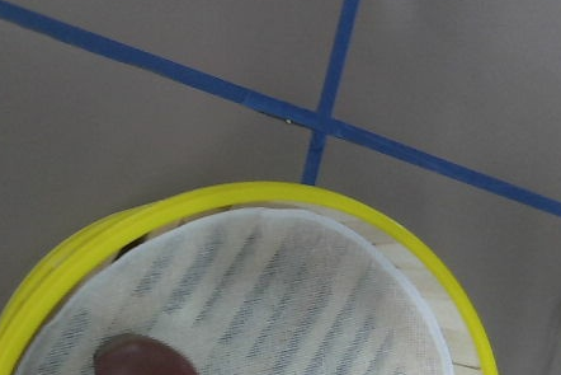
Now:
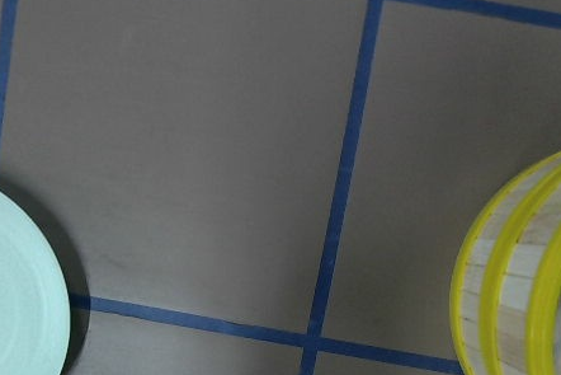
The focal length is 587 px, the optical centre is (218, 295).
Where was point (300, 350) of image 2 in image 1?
out of view
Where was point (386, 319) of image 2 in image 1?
out of view
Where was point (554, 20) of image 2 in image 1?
[114, 54]
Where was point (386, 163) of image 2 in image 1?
out of view
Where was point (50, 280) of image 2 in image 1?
out of view
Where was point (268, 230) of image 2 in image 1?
out of view
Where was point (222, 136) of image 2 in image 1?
out of view
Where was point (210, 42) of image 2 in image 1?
out of view
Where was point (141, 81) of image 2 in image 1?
out of view
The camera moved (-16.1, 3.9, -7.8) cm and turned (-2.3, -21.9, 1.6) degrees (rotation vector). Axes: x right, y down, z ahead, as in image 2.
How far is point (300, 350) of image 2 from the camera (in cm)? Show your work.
In image 1: out of view, so can't triangulate
Estimated depth ≈ 41.6 cm
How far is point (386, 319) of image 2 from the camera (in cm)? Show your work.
In image 1: out of view, so can't triangulate
Estimated depth ≈ 41.1 cm
